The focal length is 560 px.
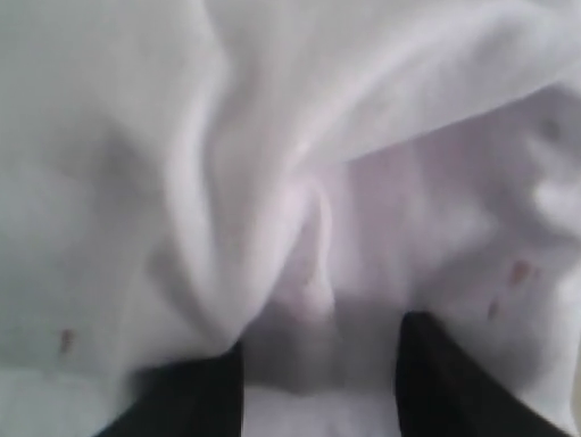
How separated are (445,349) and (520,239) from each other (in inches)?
1.06

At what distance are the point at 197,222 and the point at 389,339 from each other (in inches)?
1.91

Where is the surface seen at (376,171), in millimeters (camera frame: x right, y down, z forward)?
(17, -10, 112)

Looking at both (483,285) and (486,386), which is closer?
(486,386)

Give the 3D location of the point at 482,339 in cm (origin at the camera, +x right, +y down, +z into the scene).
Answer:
(3.8, 2.4, 11.1)

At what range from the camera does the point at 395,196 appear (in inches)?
4.42

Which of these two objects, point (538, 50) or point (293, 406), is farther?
point (293, 406)

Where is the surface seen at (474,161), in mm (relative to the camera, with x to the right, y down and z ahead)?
(36, -11, 107)

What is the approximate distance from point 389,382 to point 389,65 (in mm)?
68

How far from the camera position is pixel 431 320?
114mm

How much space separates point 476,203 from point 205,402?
2.44 inches

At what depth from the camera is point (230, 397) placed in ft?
0.348

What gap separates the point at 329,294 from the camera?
0.116 m

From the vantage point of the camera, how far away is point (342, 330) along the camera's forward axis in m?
0.120

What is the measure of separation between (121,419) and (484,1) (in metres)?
0.088

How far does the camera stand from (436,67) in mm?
96

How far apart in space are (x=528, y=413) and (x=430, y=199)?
1.78 inches

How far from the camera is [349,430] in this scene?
126mm

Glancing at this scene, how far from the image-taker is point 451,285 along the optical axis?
11.2 centimetres

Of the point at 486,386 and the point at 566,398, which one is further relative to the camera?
the point at 566,398

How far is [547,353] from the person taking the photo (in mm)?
107
